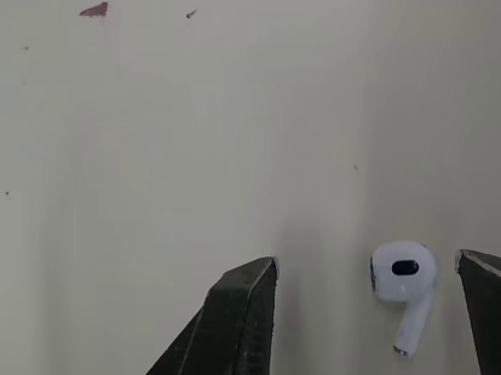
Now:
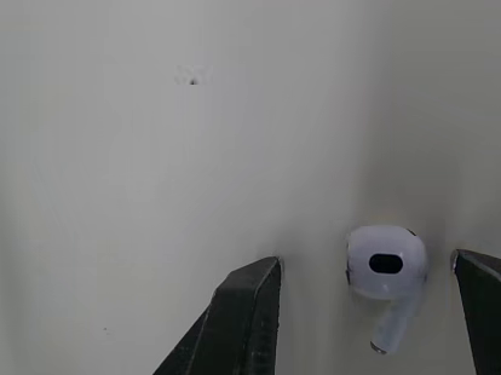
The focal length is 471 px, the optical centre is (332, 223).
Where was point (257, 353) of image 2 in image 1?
on the gripper
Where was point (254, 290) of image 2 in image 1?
on the gripper
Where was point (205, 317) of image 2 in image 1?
on the gripper
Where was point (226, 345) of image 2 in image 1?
on the gripper
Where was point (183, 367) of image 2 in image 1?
on the gripper
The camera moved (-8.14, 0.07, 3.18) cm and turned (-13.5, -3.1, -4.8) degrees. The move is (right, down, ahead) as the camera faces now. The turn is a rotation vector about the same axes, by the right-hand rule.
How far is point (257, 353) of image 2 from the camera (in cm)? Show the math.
Match in image 1: it moves with the camera, so can't triangulate
Depth by eye ≈ 7.3 cm
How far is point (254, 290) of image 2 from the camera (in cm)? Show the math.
Match in image 1: it moves with the camera, so can't triangulate
Depth by eye ≈ 7.8 cm
